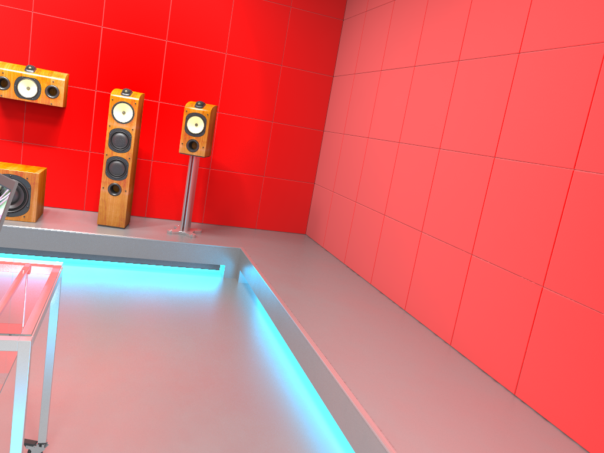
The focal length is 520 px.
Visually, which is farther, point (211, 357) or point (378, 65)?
point (378, 65)

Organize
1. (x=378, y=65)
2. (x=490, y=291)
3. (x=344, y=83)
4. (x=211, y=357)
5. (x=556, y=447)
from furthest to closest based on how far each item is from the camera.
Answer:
(x=344, y=83)
(x=378, y=65)
(x=211, y=357)
(x=490, y=291)
(x=556, y=447)

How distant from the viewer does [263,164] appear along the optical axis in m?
4.80

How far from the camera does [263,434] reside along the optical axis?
83.2 inches

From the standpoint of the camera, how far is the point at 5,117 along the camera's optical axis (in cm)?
410

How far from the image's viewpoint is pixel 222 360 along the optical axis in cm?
269

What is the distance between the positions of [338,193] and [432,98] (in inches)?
55.7

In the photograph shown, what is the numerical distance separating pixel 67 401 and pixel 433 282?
193cm

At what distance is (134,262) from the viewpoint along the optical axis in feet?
13.3

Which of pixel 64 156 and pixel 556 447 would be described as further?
pixel 64 156

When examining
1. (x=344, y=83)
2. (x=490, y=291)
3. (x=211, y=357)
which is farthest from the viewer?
(x=344, y=83)

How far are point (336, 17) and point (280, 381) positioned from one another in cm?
341

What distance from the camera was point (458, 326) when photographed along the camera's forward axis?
2.71 metres

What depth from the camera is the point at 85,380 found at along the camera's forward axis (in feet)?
7.49

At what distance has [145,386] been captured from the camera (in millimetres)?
2321

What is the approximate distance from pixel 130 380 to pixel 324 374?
34.3 inches

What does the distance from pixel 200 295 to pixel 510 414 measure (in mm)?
2159

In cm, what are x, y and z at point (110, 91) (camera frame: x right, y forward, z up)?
(-157, 428, 110)

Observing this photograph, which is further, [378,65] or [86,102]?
[86,102]

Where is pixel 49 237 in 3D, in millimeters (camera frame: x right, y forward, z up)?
(-1759, 3648, -76)

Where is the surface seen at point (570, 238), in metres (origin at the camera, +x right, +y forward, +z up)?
(1.07, 2.10, -0.05)

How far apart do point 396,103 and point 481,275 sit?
4.96 feet

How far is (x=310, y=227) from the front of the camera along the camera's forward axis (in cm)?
496
